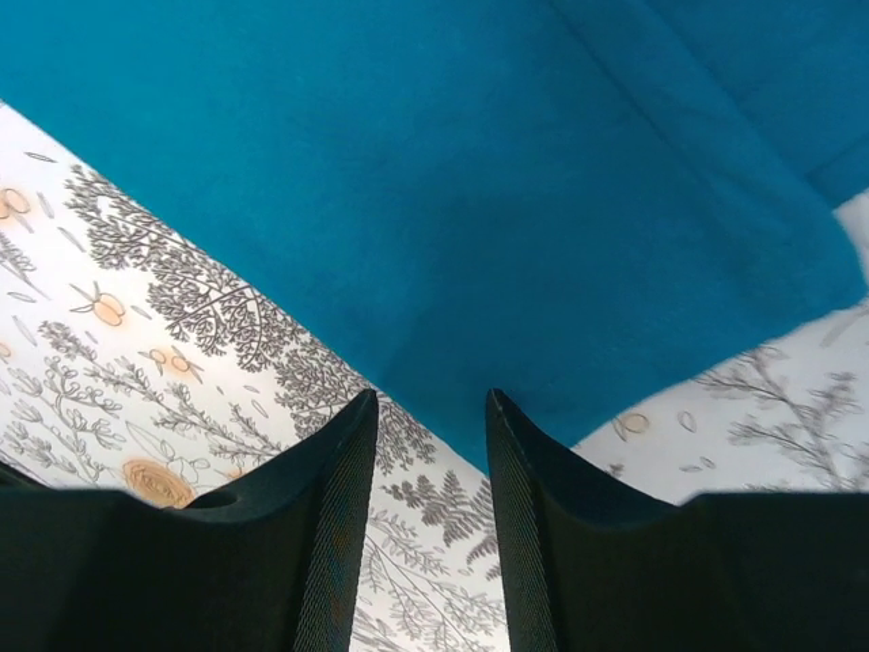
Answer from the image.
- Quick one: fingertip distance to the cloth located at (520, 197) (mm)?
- 60 millimeters.
